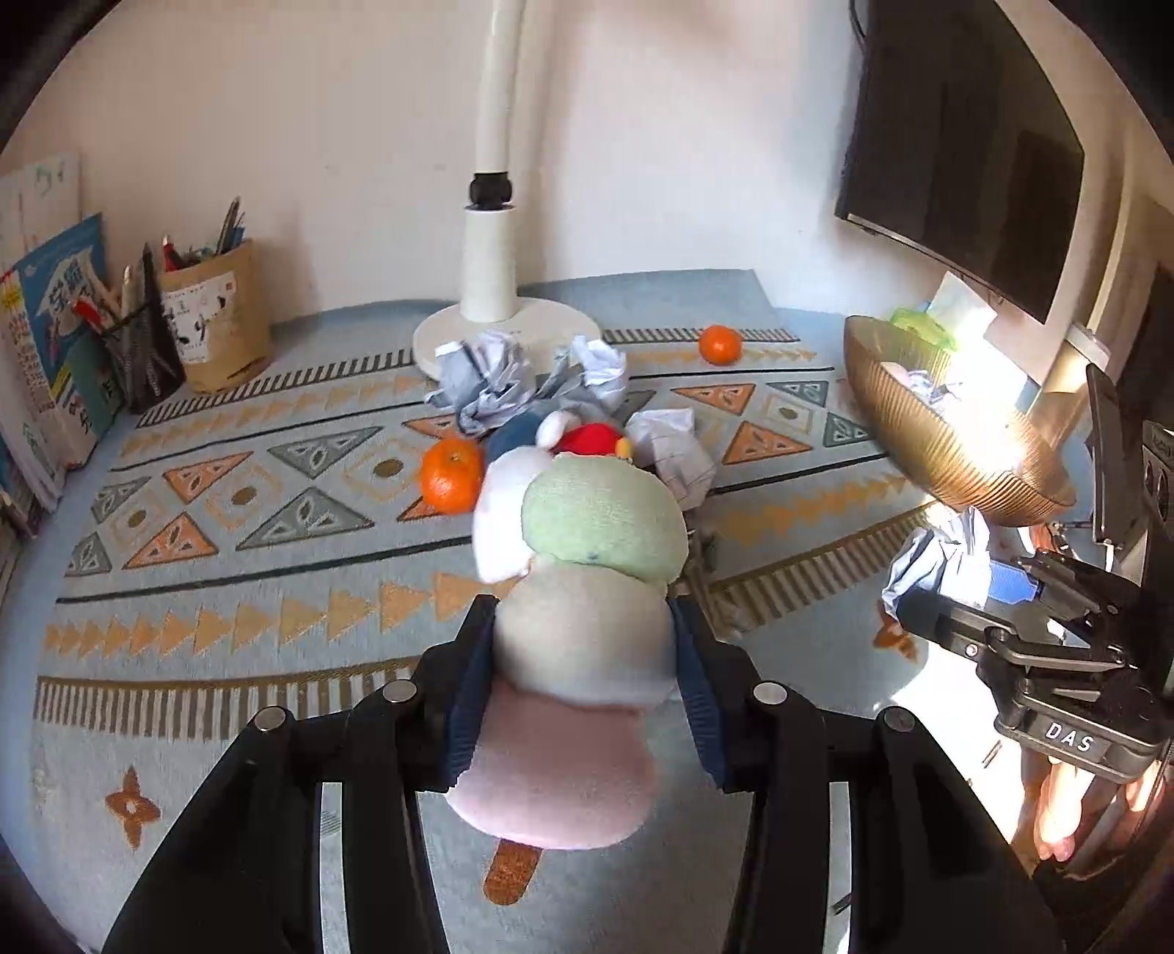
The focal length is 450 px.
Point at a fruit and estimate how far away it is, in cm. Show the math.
Location: (450, 468)
Edges: (451, 437), (451, 514)
Apparent size = 514 - 437 = 77 px
True size ~ 3.8 cm
Depth = focal length * true size / apparent size = 450 * 3.8 / 77 = 22.2 cm
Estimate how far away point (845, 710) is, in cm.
16.3
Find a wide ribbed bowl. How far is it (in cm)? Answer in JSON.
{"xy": [927, 448], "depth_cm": 23.0}
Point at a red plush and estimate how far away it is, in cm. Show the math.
Location: (593, 439)
Edges: (560, 439), (620, 439)
Apparent size = 620 - 560 = 60 px
True size ~ 2.9 cm
Depth = focal length * true size / apparent size = 450 * 2.9 / 60 = 21.8 cm
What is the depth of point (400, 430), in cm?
27.4
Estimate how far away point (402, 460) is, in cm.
25.6
